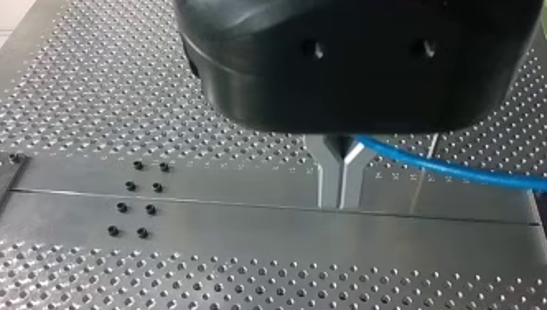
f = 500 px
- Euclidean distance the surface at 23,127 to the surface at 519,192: 23.3 inches
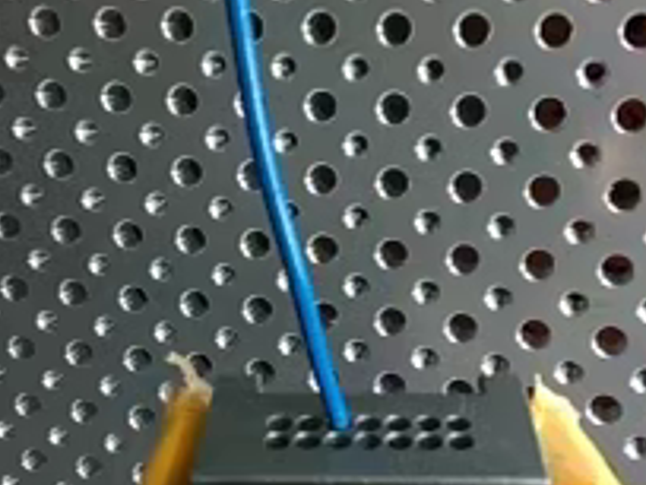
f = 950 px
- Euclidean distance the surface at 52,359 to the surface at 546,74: 6.9 inches
